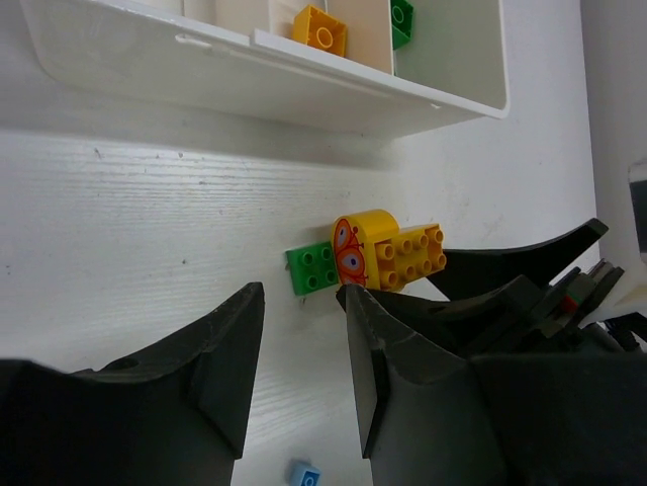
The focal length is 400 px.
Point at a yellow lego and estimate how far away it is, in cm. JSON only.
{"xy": [319, 30], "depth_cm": 26.2}
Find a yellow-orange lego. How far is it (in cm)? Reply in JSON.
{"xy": [378, 255], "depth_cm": 23.5}
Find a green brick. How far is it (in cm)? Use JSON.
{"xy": [313, 270], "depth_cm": 26.5}
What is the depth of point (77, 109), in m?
0.200
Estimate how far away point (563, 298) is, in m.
0.160
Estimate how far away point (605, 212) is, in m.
0.622
